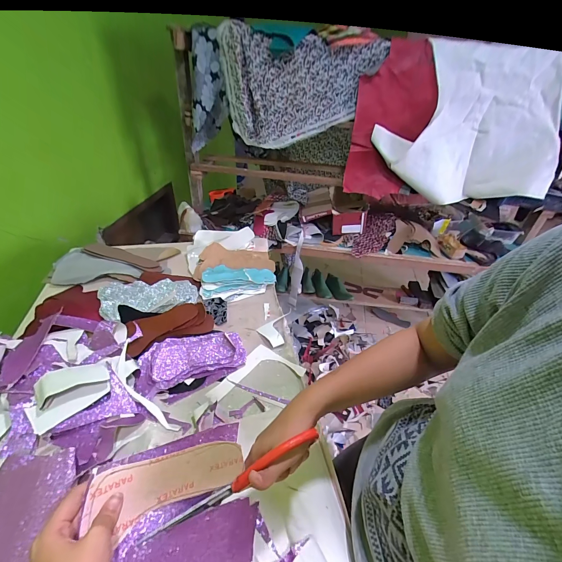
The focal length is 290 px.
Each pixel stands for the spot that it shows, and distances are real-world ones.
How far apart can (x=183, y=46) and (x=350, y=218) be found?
91.7cm

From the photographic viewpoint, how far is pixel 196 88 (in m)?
1.125

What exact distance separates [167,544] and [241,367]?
0.328 meters

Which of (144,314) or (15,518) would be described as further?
(144,314)

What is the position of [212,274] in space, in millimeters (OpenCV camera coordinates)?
(-186, -17, 797)

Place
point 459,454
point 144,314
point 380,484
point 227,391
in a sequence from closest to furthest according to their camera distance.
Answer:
point 459,454, point 380,484, point 227,391, point 144,314

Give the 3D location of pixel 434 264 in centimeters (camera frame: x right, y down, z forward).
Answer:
(67.1, -7.1, 128.3)

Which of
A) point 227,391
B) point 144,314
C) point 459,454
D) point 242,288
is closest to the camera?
point 459,454

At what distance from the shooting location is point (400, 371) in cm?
39.2

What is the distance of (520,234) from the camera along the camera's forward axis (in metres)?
1.364

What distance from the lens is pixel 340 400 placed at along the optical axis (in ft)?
1.211

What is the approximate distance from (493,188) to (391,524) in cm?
123.5

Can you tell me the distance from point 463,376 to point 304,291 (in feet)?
4.367

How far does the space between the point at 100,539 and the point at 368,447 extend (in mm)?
348

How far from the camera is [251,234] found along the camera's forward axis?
93.6cm

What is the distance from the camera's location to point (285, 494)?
1.380ft

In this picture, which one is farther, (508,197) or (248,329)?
(508,197)

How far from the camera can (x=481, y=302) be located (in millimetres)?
300

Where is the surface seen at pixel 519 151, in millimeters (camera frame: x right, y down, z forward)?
(878, -478, 1079)

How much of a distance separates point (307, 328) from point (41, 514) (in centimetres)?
144.3

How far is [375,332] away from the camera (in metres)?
1.722

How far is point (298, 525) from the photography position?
39.0cm

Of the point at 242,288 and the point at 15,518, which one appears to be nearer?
the point at 15,518
